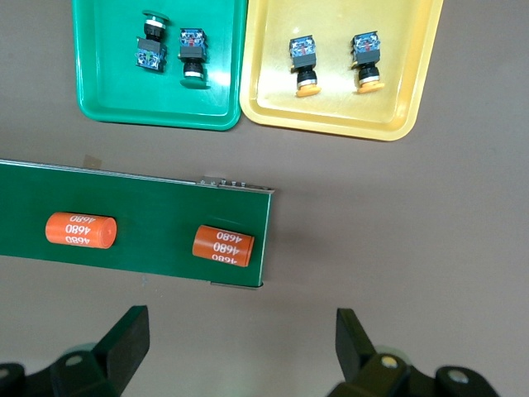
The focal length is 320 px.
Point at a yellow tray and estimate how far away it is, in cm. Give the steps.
Pixel: (383, 115)
Edges: (244, 54), (425, 71)
Span in pixels = sqrt((425 - 244)^2 + (71 - 54)^2) = 182 px
Actual span ≈ 26.4 cm
Distance from the camera = focal length * actual span / span in pixels = 320 * 26.4 / 182 = 46.4 cm
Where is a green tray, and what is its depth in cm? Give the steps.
Pixel: (118, 91)
Edges: (75, 65), (240, 65)
Span in pixels = 240 - 75 = 165 px
Actual span ≈ 25.0 cm
Distance from the camera = focal length * actual span / span in pixels = 320 * 25.0 / 165 = 48.5 cm
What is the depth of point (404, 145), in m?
0.509
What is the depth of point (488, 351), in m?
0.588
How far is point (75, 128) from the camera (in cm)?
52.4
